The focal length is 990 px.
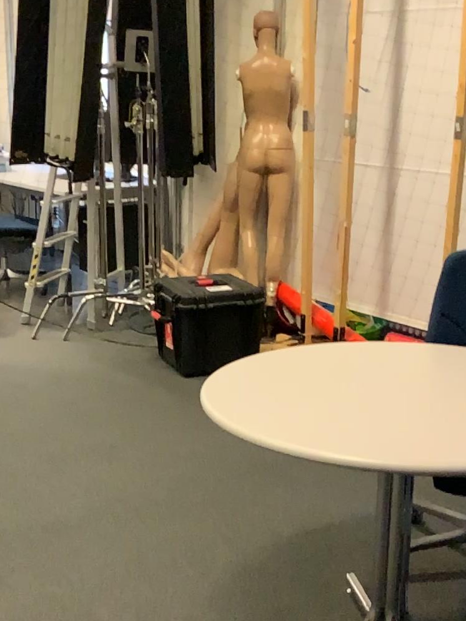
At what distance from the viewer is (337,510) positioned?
3510 millimetres

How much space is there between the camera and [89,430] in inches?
164

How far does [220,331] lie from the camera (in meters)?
4.89

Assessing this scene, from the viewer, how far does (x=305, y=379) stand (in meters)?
2.52

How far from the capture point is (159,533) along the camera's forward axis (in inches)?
129

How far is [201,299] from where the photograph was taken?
4930mm

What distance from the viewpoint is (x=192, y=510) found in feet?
11.4
